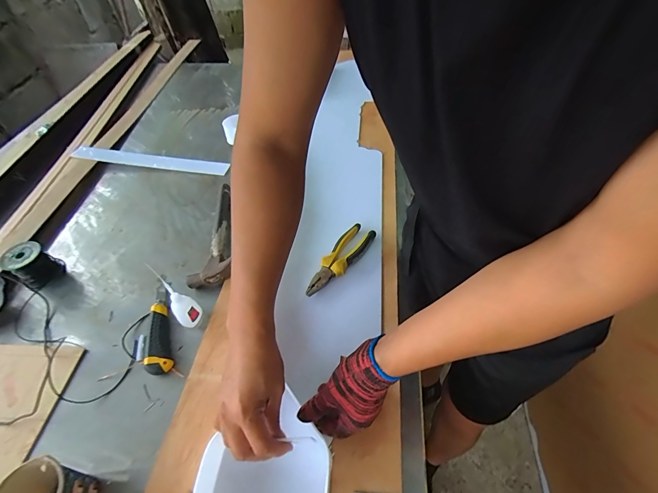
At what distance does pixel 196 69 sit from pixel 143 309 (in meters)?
1.11

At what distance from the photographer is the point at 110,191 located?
35.00 inches

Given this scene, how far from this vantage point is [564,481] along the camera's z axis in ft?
2.92

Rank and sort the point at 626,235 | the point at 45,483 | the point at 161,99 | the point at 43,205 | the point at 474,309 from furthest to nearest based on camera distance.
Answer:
1. the point at 161,99
2. the point at 43,205
3. the point at 45,483
4. the point at 474,309
5. the point at 626,235

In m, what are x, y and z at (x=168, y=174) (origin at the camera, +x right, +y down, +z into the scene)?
(-0.440, -0.197, 0.933)

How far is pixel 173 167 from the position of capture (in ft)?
3.15

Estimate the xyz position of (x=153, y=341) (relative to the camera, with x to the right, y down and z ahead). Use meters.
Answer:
(-0.299, 0.164, 0.572)

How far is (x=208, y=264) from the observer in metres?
0.66

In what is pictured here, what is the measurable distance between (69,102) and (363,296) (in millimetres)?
1233

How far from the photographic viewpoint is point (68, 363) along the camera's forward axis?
56.5cm

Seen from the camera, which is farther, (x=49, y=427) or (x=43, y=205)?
(x=43, y=205)

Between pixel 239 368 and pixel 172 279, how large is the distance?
38.5cm

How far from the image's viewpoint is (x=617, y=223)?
21.2cm

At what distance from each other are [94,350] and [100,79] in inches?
44.31

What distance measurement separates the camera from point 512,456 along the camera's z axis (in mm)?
1052

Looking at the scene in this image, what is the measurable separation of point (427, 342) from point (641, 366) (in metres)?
0.67

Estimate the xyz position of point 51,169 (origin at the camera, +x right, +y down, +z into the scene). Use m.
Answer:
(-0.733, -0.202, 0.911)

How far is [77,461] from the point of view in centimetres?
47.5

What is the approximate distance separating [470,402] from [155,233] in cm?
76.5

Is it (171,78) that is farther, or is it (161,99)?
(171,78)

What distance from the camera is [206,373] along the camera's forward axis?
533mm

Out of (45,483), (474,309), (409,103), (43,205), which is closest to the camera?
(409,103)

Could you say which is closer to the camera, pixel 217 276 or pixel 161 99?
pixel 217 276
